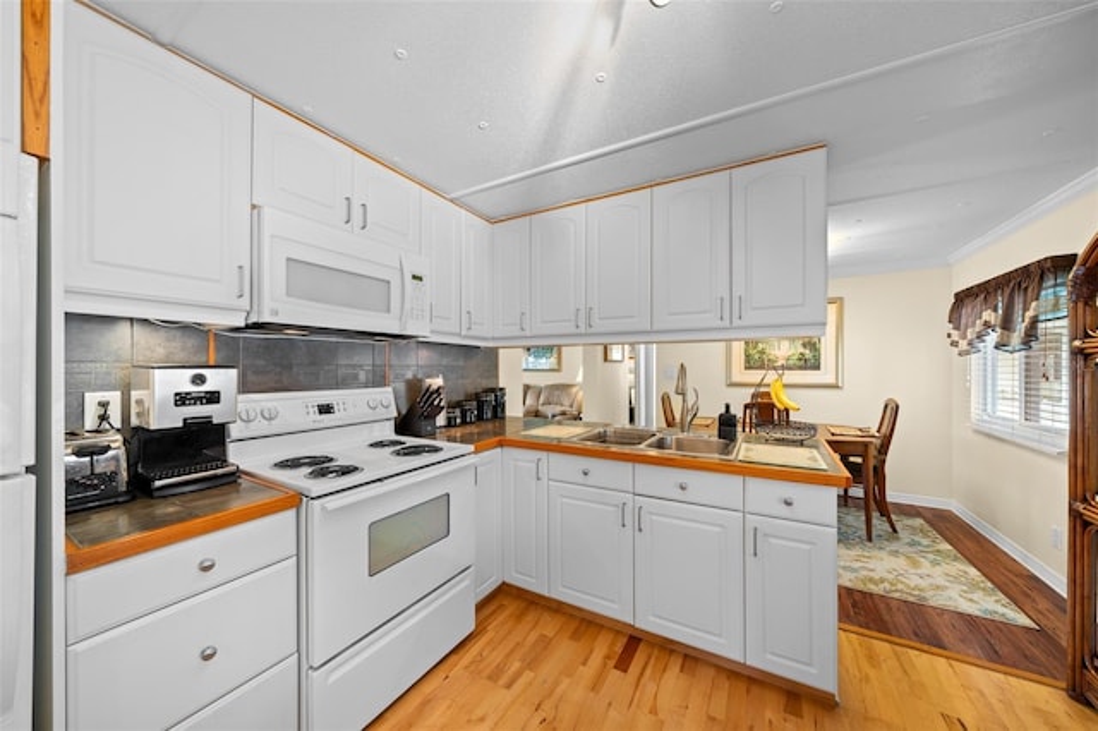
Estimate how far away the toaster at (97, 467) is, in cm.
119.9
